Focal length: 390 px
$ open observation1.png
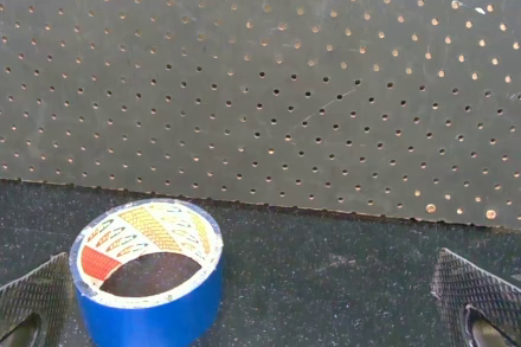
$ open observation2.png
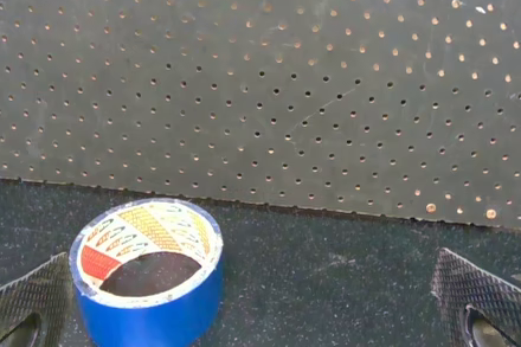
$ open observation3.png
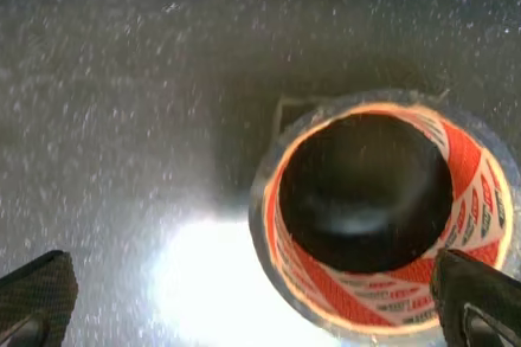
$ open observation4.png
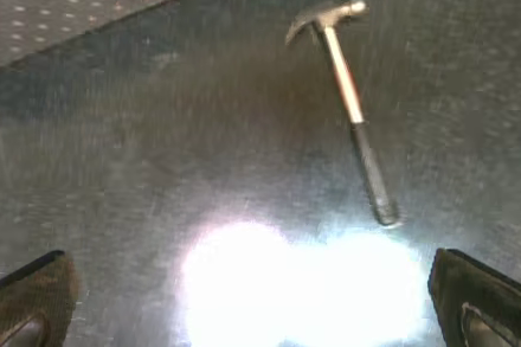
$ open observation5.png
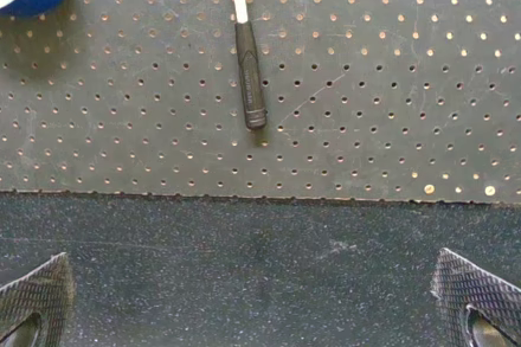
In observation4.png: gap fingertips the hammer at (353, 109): 0.24 m.
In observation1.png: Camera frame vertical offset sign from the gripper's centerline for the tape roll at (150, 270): Down.
